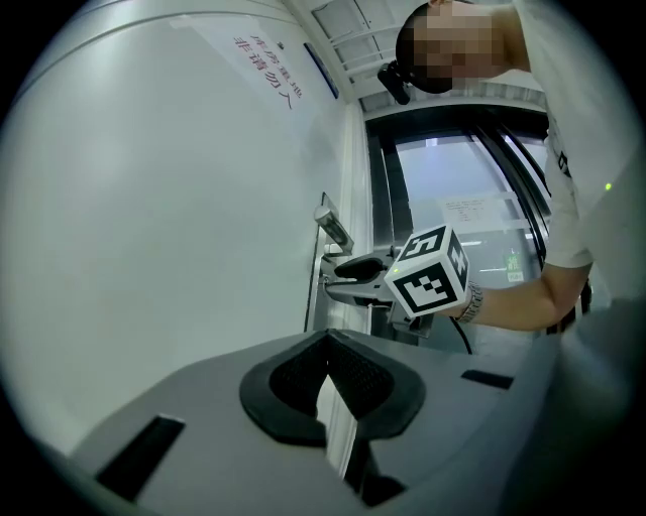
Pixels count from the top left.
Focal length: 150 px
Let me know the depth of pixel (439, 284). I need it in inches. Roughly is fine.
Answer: Approximately 5 in
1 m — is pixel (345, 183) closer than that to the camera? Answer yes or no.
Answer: Yes
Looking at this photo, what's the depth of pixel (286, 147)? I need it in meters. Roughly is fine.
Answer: Approximately 0.22 m
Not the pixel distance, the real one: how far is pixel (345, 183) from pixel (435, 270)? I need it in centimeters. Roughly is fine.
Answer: Approximately 39 cm
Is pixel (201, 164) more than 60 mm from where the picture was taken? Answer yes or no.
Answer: Yes
